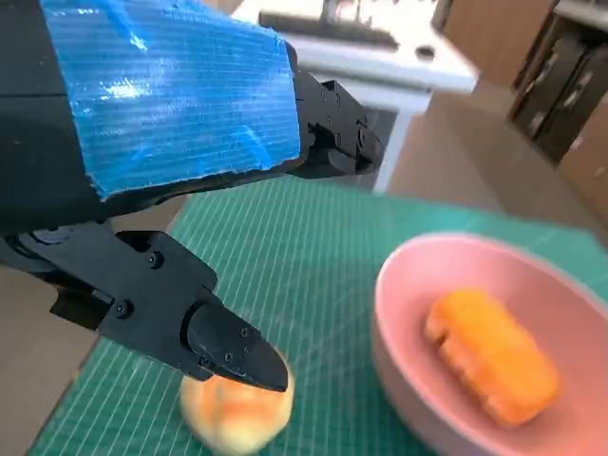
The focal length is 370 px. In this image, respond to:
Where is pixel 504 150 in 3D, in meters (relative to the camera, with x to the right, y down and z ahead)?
(1.314, -0.519, 2.406)

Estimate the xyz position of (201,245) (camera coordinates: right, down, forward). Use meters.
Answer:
(-0.110, 0.017, 0.407)

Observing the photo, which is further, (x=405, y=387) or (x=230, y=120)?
(x=405, y=387)

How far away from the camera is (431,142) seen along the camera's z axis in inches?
91.58

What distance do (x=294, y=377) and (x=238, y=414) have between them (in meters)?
0.07

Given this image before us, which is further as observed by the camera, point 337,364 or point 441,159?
point 441,159

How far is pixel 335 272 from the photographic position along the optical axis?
40.7 cm

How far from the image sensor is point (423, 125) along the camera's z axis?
8.268ft

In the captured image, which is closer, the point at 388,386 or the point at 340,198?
the point at 388,386

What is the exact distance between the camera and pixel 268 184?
52.0 centimetres

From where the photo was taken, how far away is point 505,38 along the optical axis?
9.862ft

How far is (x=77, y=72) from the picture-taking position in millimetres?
50

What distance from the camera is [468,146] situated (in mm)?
2360

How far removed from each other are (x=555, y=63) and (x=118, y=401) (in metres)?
3.06

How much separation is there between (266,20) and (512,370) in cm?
107.6

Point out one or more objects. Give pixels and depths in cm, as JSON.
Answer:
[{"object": "bun", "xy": [238, 413], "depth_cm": 23.8}, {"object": "bowl", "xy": [408, 314], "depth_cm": 34.2}, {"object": "orange bread", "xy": [489, 356], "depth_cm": 27.2}]

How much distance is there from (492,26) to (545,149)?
52.21 inches

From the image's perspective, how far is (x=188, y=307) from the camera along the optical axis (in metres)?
0.09
